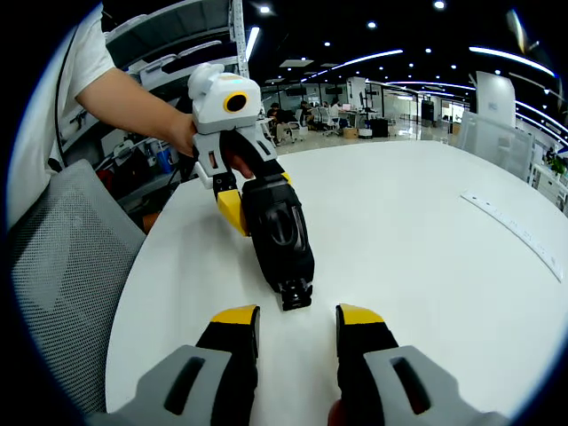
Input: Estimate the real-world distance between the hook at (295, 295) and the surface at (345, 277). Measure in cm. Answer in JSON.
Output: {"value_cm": 5.4}
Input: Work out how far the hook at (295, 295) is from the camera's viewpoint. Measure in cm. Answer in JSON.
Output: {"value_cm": 13.9}
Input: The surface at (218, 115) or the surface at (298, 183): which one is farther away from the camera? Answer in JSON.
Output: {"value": "surface at (298, 183)"}
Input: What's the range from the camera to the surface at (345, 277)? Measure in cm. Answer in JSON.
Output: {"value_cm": 16.5}
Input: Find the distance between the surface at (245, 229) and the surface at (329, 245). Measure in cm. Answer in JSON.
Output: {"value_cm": 9.3}
